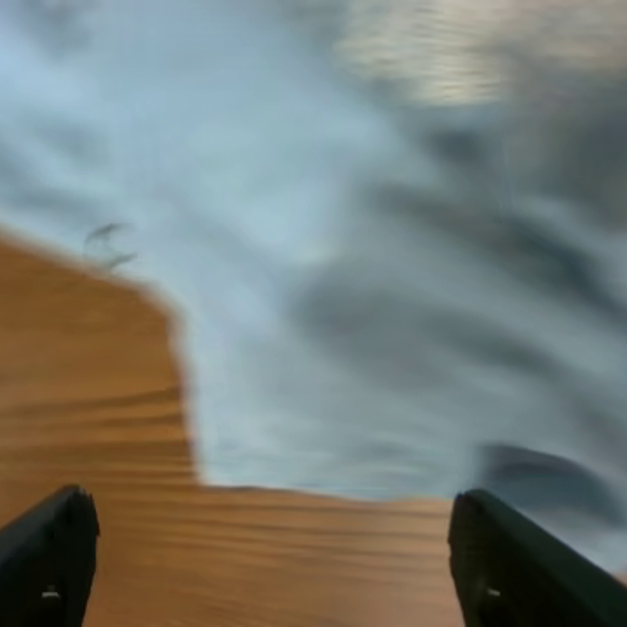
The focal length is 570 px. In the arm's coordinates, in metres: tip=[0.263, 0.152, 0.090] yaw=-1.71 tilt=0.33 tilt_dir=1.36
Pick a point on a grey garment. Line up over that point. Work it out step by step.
Grey garment: pixel (406, 366)
Where the gripper would land: (373, 303)
Offset right in the image ≈ 0.013 m
Offset up in the image ≈ -0.021 m
Image right, in the arm's axes = (cos(yaw), sin(yaw)) = (cos(-1.71), sin(-1.71)) = (-0.139, -0.990)
Image up, in the arm's axes = (-sin(yaw), cos(yaw)) = (0.990, -0.139)
Move = offset right · image right + offset up · image up = 0.013 · (-0.139, -0.990) + (-0.021) · (0.990, -0.139) = (-0.023, -0.010) m
New position = tip + move = (0.263, 0.152) + (-0.023, -0.010) = (0.240, 0.142) m
Length of the move = √((-0.023)² + (-0.010)²) = 0.025 m
Lined up before the move (within 0.02 m)? 0.025 ≥ 0.02, so no
